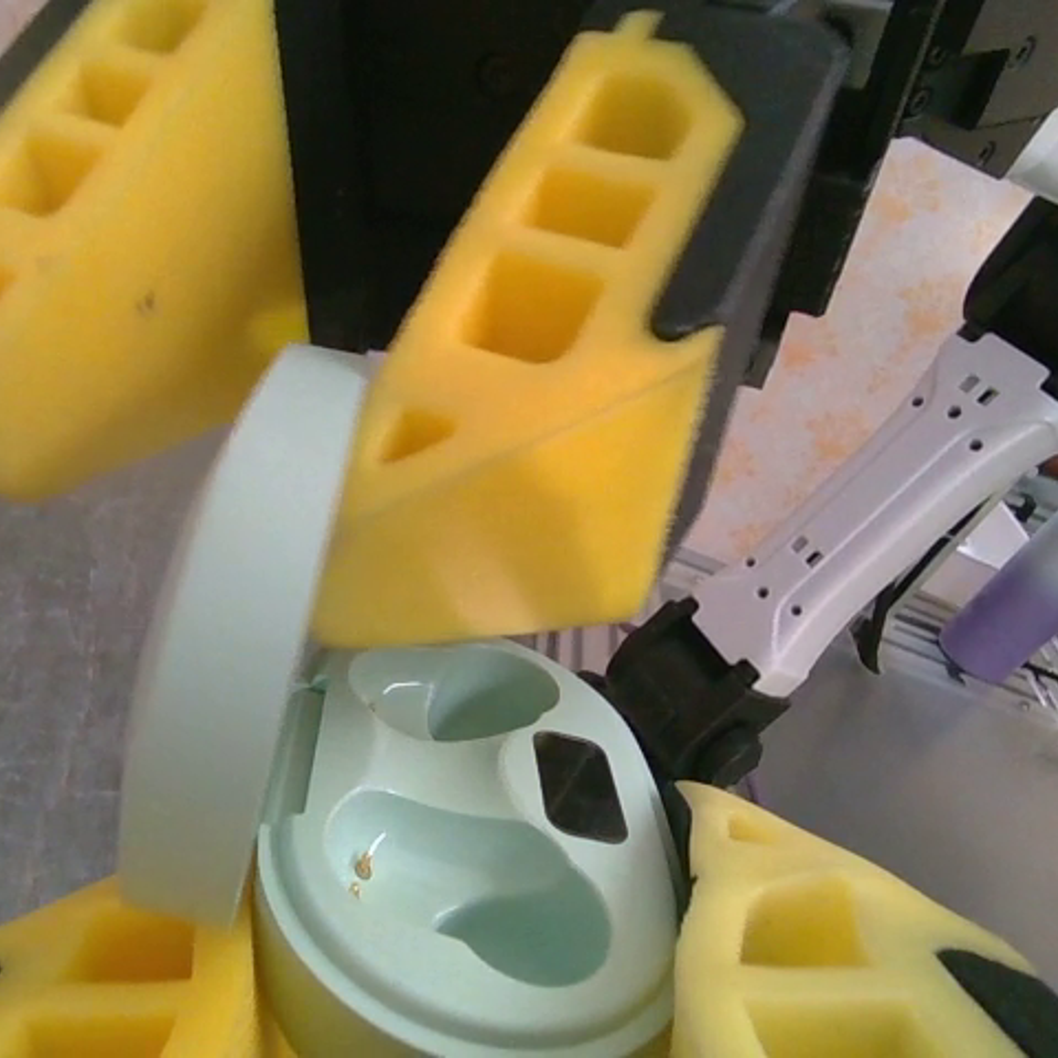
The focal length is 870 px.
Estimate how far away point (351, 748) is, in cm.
8.3
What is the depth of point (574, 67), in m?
0.084
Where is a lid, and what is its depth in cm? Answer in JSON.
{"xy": [221, 660], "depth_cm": 5.9}
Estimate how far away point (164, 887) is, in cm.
6.3
